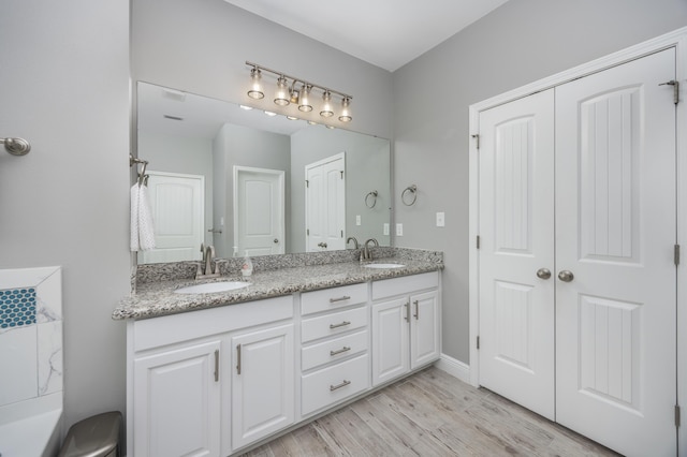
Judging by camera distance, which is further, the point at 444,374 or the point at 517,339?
the point at 444,374

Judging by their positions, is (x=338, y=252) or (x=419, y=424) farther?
(x=338, y=252)

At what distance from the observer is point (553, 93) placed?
1694 mm

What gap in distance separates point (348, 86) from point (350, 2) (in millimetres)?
646

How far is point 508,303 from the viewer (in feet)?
6.32

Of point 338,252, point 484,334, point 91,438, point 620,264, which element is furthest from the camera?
point 338,252

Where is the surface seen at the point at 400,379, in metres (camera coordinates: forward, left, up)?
(2.17, -0.45, -1.19)

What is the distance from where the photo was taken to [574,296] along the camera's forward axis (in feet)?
5.32

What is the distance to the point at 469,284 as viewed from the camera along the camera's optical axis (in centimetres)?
215

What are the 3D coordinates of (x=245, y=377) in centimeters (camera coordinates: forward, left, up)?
(140, 50, -76)

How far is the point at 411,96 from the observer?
2.62 metres

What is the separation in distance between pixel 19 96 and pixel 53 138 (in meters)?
0.20

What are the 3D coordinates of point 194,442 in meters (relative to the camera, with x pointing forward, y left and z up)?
(1.28, 0.69, -1.00)

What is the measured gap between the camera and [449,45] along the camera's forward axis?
2293mm

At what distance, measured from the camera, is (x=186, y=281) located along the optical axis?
1714mm

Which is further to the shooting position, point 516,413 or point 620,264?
point 516,413

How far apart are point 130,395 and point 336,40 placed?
2684mm

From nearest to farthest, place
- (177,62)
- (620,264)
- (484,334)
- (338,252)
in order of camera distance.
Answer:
(620,264) < (177,62) < (484,334) < (338,252)

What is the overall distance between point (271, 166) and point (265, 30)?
992 mm

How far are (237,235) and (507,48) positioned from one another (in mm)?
2324

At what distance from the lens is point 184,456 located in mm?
1262

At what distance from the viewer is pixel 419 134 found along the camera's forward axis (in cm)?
255

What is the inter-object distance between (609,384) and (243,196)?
2.50m
